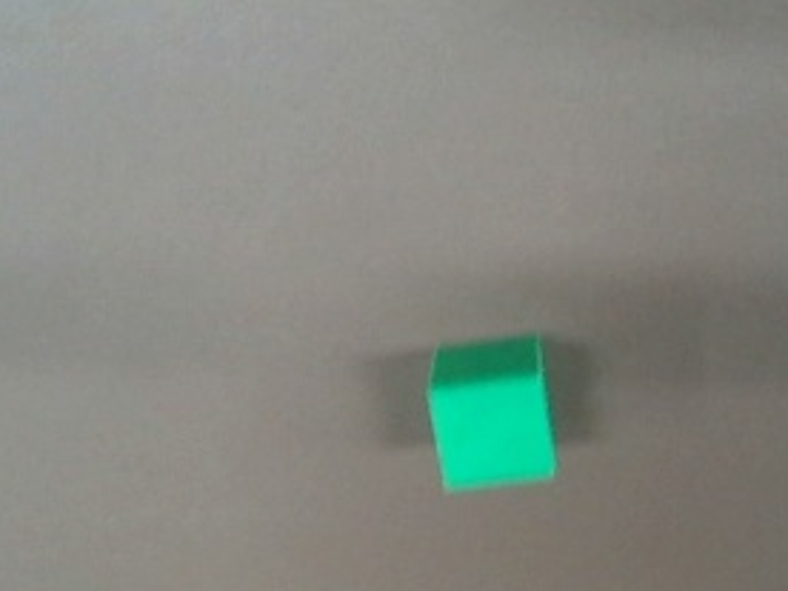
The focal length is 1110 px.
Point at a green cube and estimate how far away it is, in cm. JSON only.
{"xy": [486, 395], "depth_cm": 31.7}
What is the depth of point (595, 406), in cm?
33.1
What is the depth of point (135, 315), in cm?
32.4
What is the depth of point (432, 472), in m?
0.342
